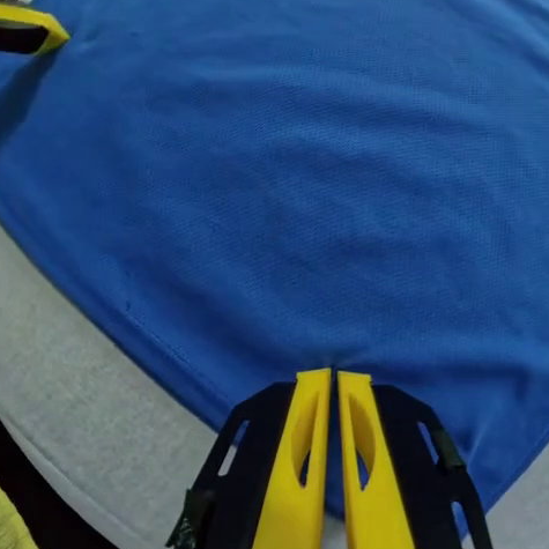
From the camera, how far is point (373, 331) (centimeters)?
Around 17.0 cm.
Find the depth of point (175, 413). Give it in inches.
Around 7.0 in.
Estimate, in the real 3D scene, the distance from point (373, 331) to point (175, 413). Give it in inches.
Around 5.0 in.
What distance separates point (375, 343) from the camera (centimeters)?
Around 16.9 cm.
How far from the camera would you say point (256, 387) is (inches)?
Around 6.8 in.
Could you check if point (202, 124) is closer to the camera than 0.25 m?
Yes.
